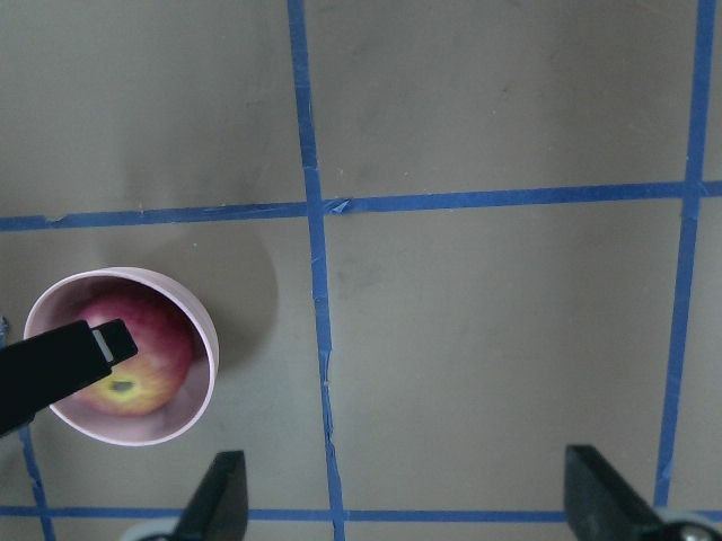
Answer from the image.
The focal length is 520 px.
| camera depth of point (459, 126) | 31.9 centimeters |
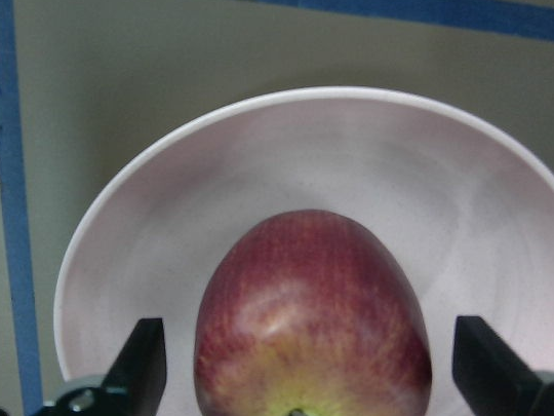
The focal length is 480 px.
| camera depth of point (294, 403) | 12.3 centimeters |
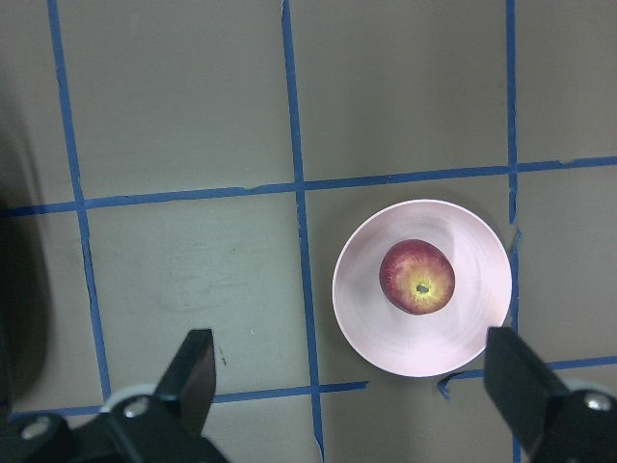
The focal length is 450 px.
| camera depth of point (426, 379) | 52.8 centimeters |
